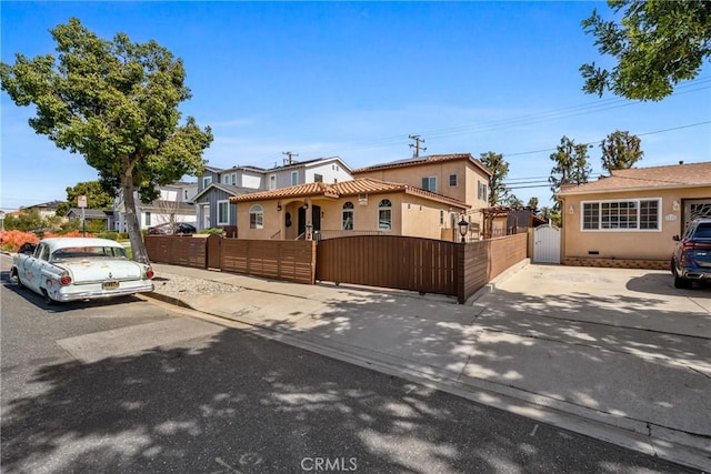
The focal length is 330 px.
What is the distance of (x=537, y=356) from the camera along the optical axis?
14.6 ft

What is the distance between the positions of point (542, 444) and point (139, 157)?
12064 mm

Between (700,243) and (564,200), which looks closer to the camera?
(700,243)

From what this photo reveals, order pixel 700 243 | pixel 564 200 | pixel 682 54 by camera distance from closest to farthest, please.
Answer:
pixel 682 54 → pixel 700 243 → pixel 564 200

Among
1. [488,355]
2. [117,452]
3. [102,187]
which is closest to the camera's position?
[117,452]

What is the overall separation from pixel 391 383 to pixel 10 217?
164 feet

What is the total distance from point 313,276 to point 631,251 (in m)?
13.8

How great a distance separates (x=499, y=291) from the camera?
8.82 meters

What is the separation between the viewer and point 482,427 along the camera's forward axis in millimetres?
2977

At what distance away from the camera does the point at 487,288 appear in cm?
865

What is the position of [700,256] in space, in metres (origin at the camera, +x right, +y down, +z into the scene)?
(8.48, 0.49, 8.15)

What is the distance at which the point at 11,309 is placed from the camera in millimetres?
7191

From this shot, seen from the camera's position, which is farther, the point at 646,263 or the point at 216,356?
the point at 646,263

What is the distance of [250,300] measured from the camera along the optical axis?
26.8ft

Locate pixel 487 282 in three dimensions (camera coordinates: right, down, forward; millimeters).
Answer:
(3716, 1286, 9359)

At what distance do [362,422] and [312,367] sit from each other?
1.41m

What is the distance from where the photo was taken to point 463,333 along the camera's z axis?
5445mm

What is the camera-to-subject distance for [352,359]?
467 cm

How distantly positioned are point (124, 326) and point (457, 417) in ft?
19.5

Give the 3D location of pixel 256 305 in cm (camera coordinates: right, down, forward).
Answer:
(-229, 159, 765)

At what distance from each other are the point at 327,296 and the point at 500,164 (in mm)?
37305

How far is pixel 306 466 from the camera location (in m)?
2.47

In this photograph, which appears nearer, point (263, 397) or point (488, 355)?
point (263, 397)
